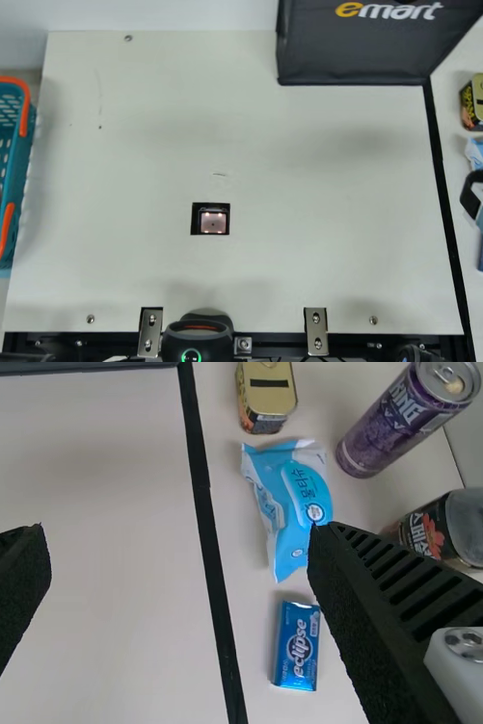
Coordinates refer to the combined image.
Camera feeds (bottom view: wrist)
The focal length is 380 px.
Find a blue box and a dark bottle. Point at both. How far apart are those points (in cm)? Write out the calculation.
Blue box: pixel (296, 645), depth ≈ 35.2 cm
Dark bottle: pixel (447, 529), depth ≈ 30.2 cm
Gap across the image ≈ 15.5 cm
Depth gap = 35.2 − 30.2 = 5.0 cm
Distance = √(gap across the image² + depth gap²) = √(15.5² + 5.0²) = 16.3 cm
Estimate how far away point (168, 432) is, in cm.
42.7
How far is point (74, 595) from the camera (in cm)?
36.3
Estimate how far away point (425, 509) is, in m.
0.331
